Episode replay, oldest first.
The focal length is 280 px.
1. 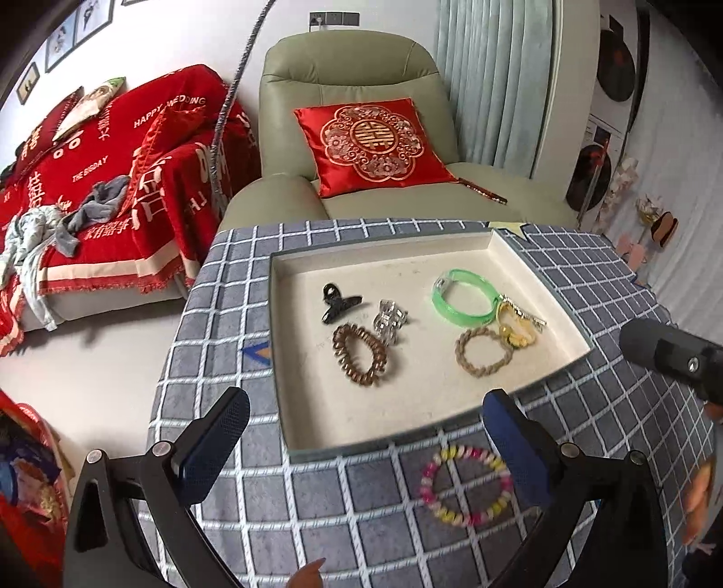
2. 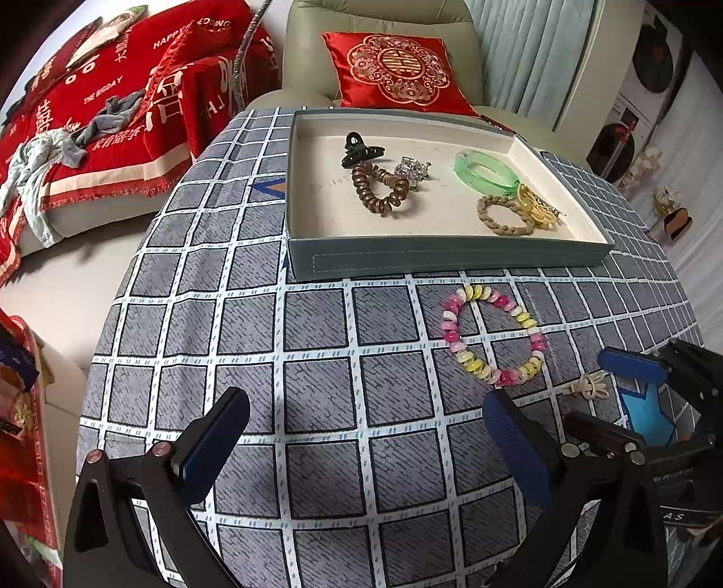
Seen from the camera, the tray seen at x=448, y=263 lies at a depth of 0.171 m.
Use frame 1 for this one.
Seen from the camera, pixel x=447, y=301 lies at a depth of 0.285 m.
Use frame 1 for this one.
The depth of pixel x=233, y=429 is 0.090 m.
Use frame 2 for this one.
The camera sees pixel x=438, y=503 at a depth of 0.106 m.
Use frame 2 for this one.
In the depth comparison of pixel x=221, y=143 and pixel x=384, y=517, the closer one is pixel x=384, y=517.
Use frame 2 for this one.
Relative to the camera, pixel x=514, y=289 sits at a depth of 0.179 m.
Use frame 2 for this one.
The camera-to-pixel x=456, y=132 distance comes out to 0.283 m.
